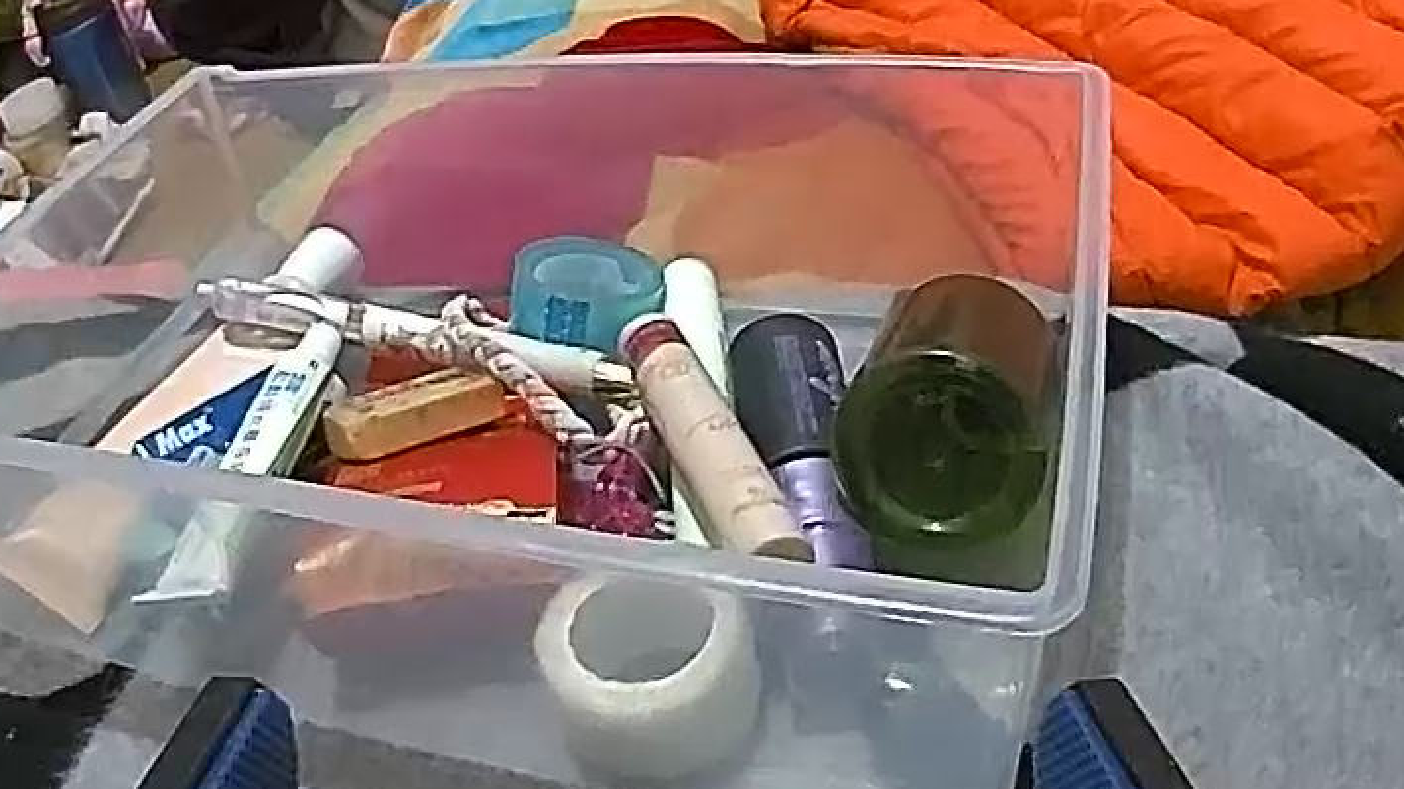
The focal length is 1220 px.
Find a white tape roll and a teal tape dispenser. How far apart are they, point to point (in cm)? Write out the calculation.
White tape roll: at (647, 653), depth ≈ 17.9 cm
Teal tape dispenser: at (572, 286), depth ≈ 29.9 cm
Difference across the image ≈ 6.8 cm
Depth difference = 29.9 − 17.9 = 12.0 cm
Total distance = √(difference across the image² + depth difference²) = √(6.8² + 12.0²) = 13.8 cm
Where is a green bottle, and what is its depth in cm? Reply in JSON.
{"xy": [955, 436], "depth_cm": 21.7}
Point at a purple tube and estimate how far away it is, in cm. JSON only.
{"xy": [787, 403], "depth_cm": 25.2}
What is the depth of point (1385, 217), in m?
0.398
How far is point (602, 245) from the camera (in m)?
0.319
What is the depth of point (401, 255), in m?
0.354
